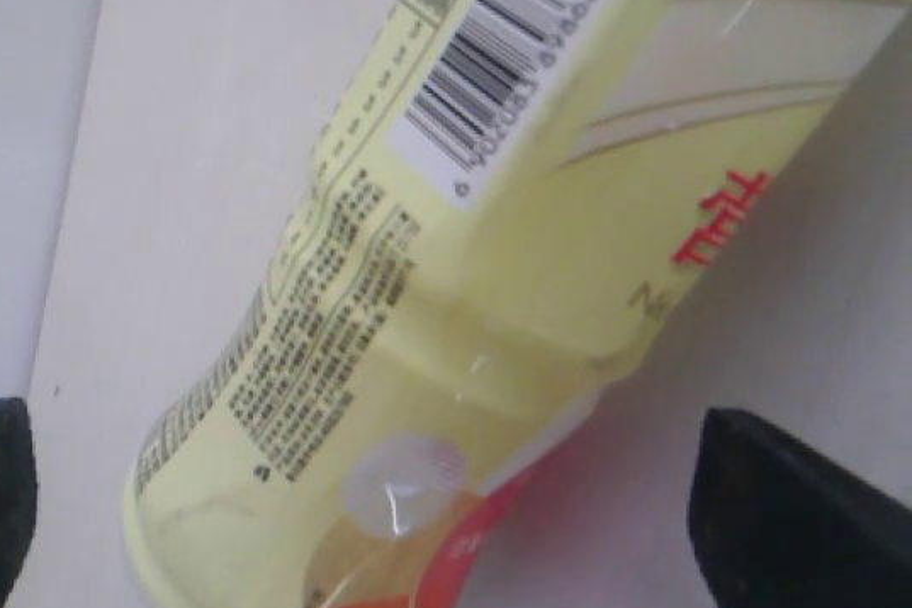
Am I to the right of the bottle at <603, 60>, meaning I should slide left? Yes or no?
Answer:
No.
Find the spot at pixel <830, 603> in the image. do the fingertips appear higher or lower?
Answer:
Higher.
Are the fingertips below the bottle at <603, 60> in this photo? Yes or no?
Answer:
Yes.
